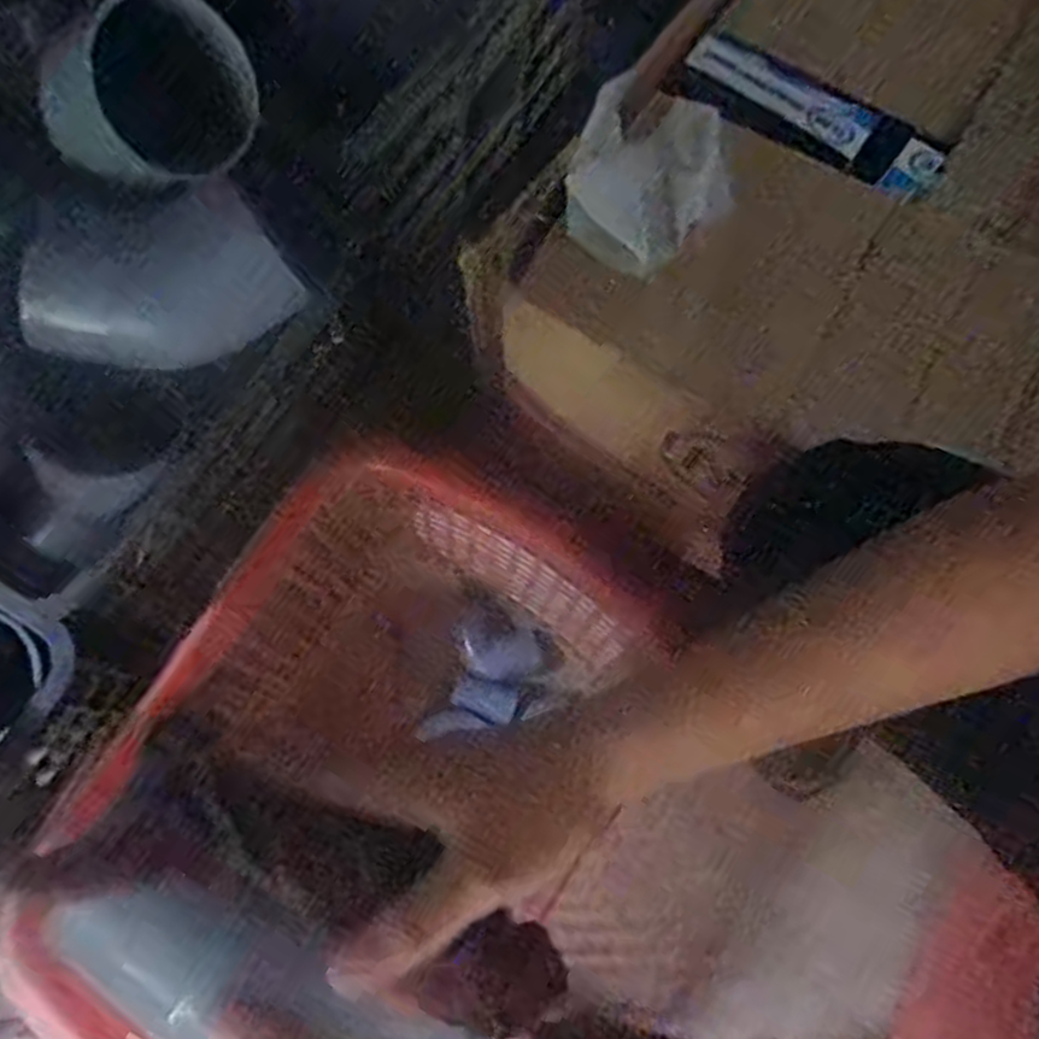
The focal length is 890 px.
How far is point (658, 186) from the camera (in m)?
0.60
